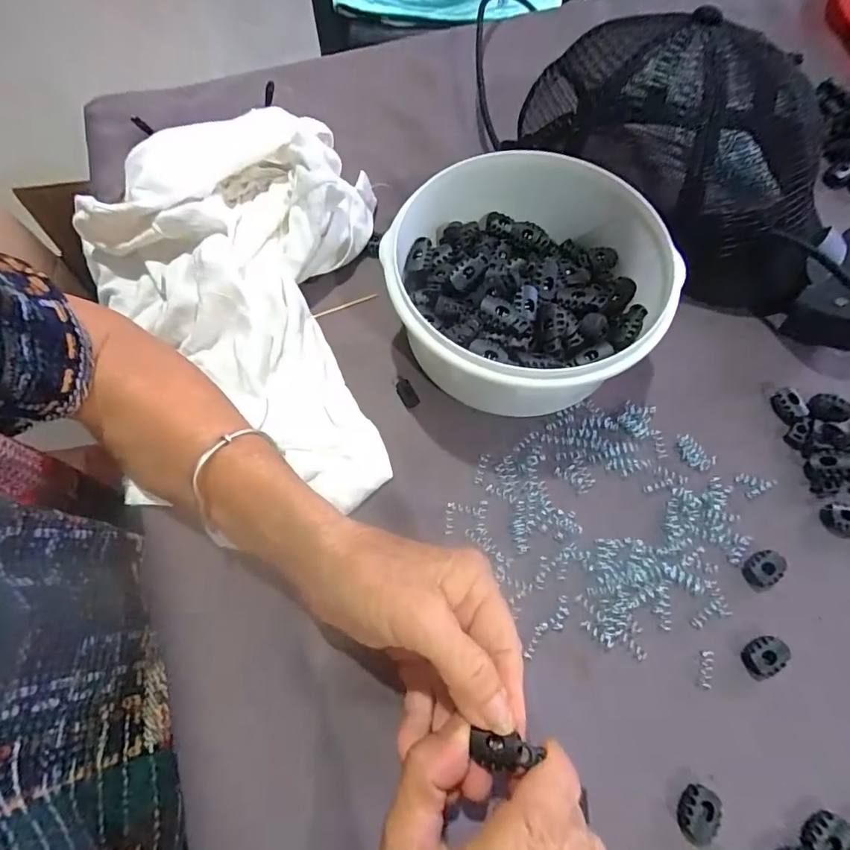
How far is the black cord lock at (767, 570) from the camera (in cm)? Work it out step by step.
Opposite edges: (741, 569), (787, 569)
Physical span ≈ 2.6 cm
Span in pixels = 787 - 741 = 46 px
Focal length ≈ 480 px
Depth = focal length * physical span / span in pixels = 480 * 2.6 / 46 = 27.1 cm
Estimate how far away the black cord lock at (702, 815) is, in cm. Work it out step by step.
Opposite edges: (699, 783), (699, 847)
Physical span ≈ 3.0 cm
Span in pixels = 847 - 783 = 64 px
Depth = focal length * physical span / span in pixels = 480 * 3.0 / 64 = 22.5 cm
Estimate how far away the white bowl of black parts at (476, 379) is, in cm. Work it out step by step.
Opposite edges: (384, 280), (685, 280)
Physical span ≈ 19.0 cm
Span in pixels = 685 - 384 = 301 px
Depth = focal length * physical span / span in pixels = 480 * 19.0 / 301 = 30.3 cm
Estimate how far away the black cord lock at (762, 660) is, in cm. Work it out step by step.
Opposite edges: (746, 669), (785, 642)
Physical span ≈ 2.5 cm
Span in pixels = sqrt((785 - 746)^2 + (669 - 642)^2) = 47 px
Depth = focal length * physical span / span in pixels = 480 * 2.5 / 47 = 25.5 cm
